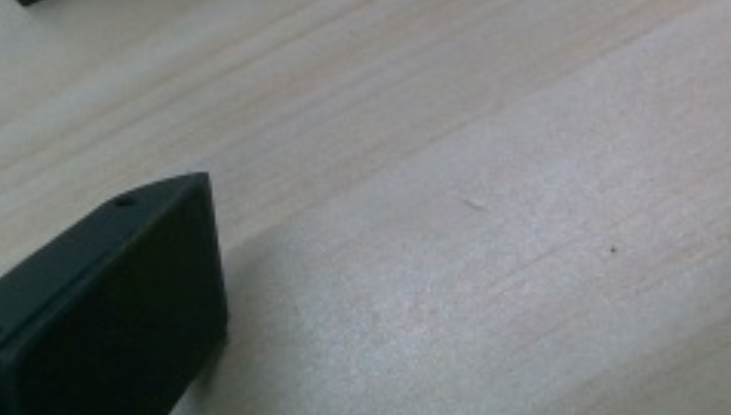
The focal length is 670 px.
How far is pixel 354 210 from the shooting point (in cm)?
13.9

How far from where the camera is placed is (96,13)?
0.166 meters

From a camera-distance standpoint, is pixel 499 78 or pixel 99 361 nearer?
pixel 99 361

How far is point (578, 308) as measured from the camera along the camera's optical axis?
12.5cm

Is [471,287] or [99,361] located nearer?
[99,361]

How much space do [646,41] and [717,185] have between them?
37 mm

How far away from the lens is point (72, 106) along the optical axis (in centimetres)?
15.8

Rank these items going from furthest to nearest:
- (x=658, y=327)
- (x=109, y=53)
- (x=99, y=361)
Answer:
(x=109, y=53), (x=658, y=327), (x=99, y=361)

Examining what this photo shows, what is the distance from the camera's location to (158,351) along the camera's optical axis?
8.6 cm

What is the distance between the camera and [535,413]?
4.75 inches

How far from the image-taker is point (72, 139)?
154 mm

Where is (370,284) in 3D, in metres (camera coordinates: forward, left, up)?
(0.134, -0.001, -0.015)

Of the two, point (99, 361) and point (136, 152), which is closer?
point (99, 361)

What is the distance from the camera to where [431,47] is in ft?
0.492

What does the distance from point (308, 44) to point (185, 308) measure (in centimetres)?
8.1

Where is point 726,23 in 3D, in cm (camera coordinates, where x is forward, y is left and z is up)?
(14.0, -8.3, 4.2)

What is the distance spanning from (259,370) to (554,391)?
0.180 feet

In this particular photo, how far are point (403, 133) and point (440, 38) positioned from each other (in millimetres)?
25

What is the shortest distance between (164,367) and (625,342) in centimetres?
8.1

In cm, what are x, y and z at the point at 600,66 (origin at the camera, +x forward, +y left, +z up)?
(14.2, -5.3, 3.2)

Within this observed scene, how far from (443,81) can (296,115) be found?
1.30 inches

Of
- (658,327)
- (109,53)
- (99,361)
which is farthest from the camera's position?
(109,53)

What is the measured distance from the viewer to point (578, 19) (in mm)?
147
